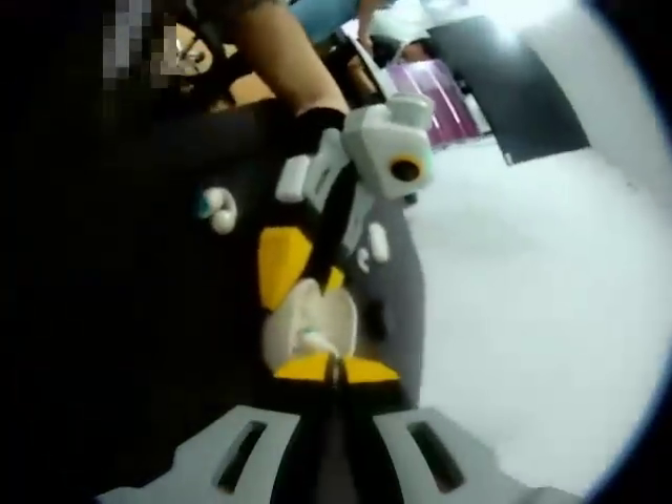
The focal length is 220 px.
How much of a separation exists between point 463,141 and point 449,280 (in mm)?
513

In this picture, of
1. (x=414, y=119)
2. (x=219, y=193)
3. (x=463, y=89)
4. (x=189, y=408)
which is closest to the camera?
(x=189, y=408)

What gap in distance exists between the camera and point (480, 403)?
0.38 m

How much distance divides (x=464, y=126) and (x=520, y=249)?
51.5 cm

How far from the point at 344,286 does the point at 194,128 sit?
0.686 ft

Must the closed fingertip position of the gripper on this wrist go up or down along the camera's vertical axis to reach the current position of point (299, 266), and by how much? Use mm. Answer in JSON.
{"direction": "up", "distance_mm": 48}

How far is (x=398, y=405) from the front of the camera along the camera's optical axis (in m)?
0.06

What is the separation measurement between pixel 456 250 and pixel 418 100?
87.8 cm

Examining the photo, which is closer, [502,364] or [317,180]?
[317,180]

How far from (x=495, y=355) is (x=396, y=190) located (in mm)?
592

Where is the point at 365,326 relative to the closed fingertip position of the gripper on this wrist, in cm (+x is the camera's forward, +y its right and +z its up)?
(14.3, 2.5, -3.7)

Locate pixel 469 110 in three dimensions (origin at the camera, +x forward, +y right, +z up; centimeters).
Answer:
(53.7, 44.5, 48.1)

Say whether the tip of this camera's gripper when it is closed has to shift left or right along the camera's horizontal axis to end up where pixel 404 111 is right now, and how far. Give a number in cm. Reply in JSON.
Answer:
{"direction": "right", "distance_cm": 4.0}

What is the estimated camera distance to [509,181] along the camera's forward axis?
0.99m

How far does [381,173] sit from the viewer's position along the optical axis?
0.17 meters

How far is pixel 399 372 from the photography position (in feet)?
1.14

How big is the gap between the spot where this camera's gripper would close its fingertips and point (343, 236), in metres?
0.08

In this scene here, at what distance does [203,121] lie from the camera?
0.391ft

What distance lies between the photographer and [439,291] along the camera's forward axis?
0.77 meters

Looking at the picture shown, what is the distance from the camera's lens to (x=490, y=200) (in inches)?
38.63

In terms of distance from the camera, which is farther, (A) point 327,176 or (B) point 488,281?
(B) point 488,281

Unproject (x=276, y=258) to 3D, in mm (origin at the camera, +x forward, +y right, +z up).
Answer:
(122, -34, -3)

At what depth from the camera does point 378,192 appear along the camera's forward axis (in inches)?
7.63

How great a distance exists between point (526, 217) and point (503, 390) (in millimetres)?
775

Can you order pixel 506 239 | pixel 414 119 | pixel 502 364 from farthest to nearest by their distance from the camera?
pixel 506 239 > pixel 502 364 > pixel 414 119

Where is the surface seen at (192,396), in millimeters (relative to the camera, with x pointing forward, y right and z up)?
(78, -74, -73)

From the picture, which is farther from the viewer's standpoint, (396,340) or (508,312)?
(508,312)
